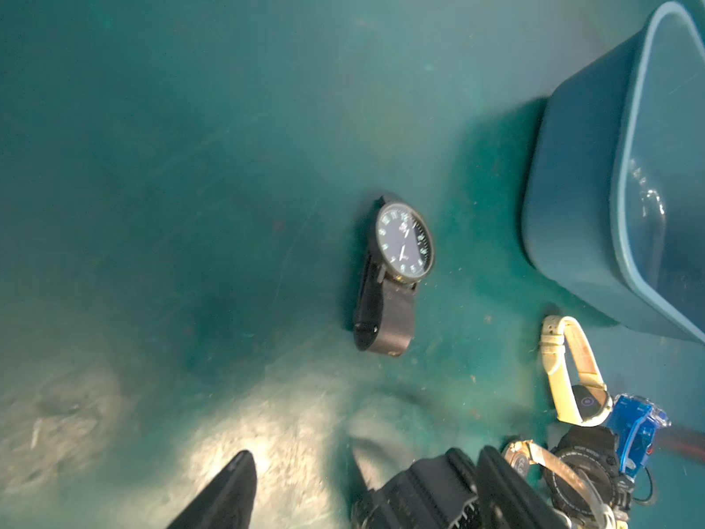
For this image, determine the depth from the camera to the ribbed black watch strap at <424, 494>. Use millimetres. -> 127mm
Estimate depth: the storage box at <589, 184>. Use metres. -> 0.156m
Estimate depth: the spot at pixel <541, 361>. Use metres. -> 0.221m
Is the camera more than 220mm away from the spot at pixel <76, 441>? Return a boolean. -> false
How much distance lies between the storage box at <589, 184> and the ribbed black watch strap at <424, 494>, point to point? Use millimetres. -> 171mm
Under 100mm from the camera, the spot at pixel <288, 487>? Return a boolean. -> false
